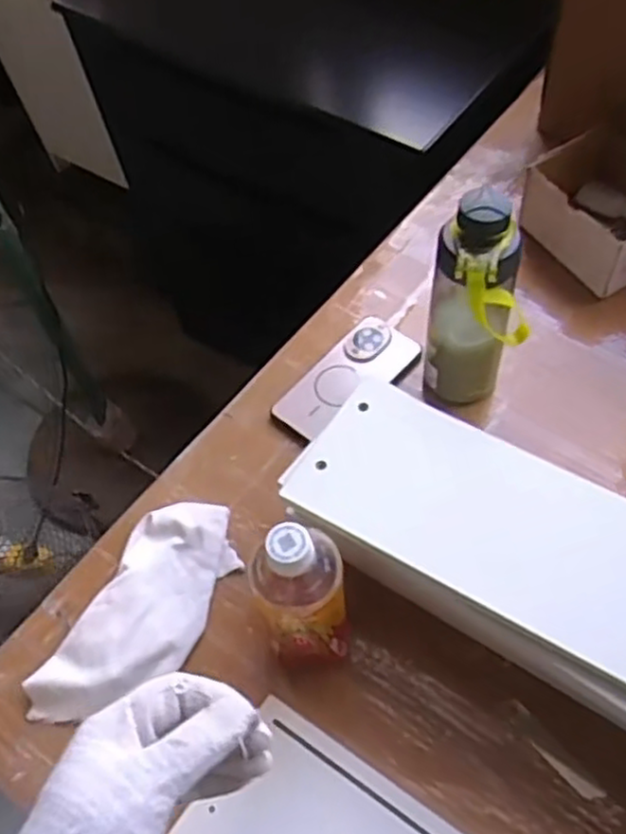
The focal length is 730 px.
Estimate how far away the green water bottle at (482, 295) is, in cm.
66.4
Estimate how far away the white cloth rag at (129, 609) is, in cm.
63.2
